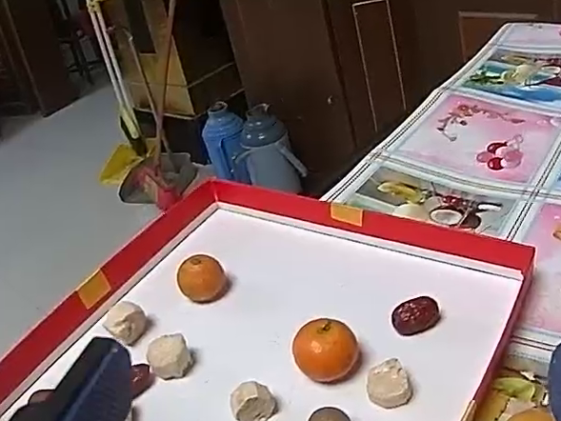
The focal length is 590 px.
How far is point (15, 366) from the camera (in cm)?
32.6
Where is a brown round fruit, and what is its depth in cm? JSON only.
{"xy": [199, 277], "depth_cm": 37.4}
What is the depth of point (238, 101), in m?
2.142
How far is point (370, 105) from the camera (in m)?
1.759
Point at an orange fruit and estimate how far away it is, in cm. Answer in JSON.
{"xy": [326, 350], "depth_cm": 30.2}
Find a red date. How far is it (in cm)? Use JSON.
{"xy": [416, 316], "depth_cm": 33.1}
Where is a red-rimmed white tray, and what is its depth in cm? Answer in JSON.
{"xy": [299, 260], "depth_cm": 41.0}
